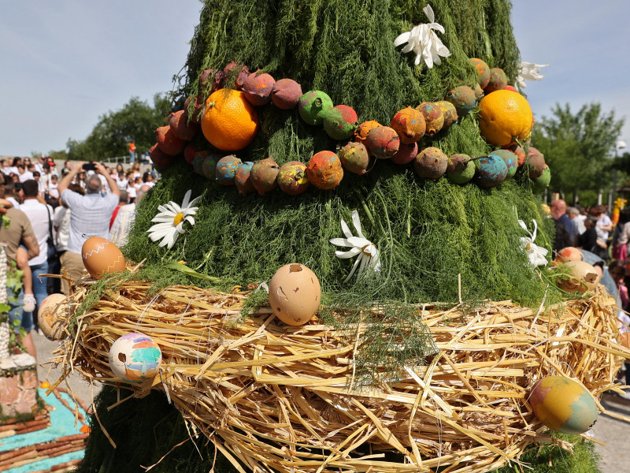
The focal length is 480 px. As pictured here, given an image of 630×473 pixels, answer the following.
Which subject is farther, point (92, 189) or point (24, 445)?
point (92, 189)

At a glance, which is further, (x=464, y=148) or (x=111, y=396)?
(x=111, y=396)

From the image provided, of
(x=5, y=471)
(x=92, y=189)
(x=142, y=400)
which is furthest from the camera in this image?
(x=92, y=189)

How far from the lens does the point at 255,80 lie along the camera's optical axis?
160 centimetres

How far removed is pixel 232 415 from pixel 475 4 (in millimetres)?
1641

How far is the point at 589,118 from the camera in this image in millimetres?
33944

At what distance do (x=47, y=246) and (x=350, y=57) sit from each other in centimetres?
538

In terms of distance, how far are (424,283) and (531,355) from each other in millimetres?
353

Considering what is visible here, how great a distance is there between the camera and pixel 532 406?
128 centimetres

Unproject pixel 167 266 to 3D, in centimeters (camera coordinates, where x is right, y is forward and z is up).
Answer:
(-51, 163, -10)

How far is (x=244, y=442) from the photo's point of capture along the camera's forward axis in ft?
4.11

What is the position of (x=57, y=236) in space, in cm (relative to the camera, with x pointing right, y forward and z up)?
(-303, 560, 0)

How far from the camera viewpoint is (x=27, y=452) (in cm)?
317

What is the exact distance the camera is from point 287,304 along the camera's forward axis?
1179 mm

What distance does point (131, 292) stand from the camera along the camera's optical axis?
1.52 metres

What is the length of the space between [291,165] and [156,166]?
82cm

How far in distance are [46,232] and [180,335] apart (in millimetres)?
4628

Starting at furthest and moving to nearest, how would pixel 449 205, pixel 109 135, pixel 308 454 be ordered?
pixel 109 135, pixel 449 205, pixel 308 454

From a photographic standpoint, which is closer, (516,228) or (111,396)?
(516,228)

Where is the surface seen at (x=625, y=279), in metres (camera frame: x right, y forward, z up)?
(3.23, 4.99, -0.45)

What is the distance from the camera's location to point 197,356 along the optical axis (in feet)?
4.20

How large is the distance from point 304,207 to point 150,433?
1069 millimetres

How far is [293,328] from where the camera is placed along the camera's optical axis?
126 cm
